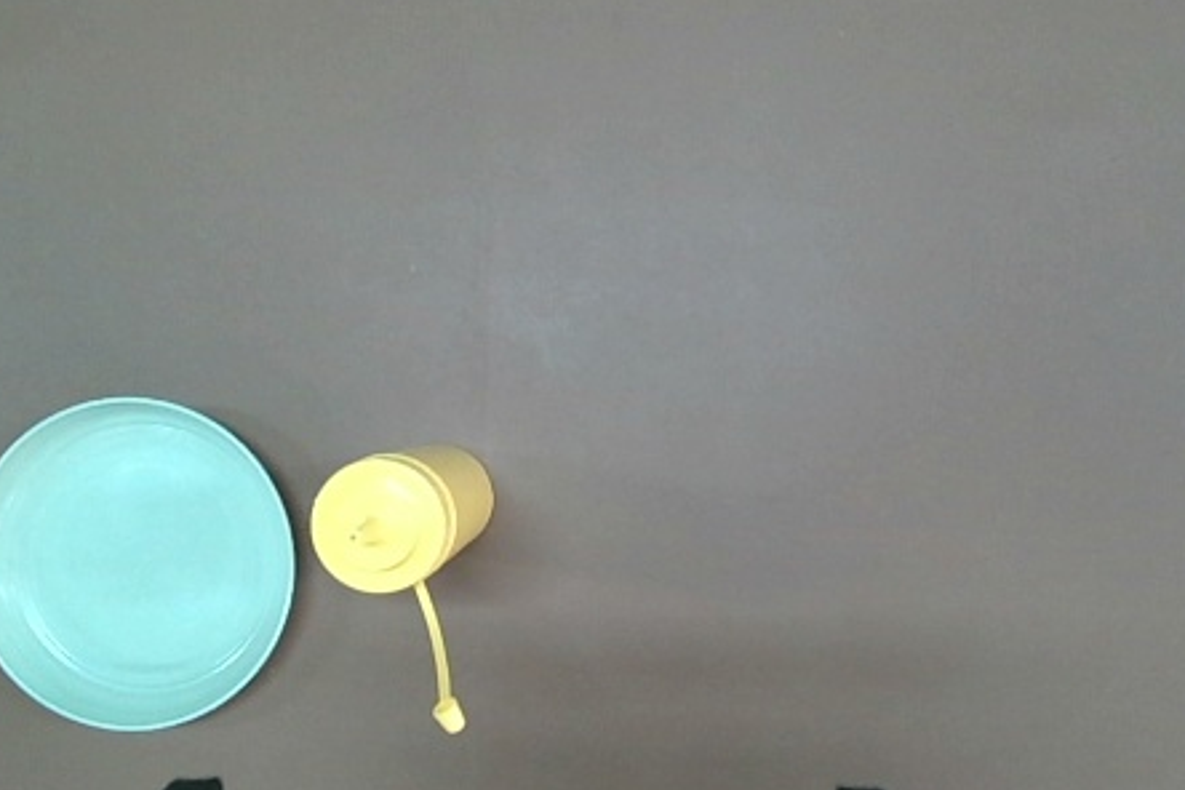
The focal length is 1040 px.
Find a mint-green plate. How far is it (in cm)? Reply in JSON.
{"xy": [129, 537], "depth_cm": 62.5}
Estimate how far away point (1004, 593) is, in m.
0.623
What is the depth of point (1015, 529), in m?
0.623
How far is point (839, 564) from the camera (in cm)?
62.4
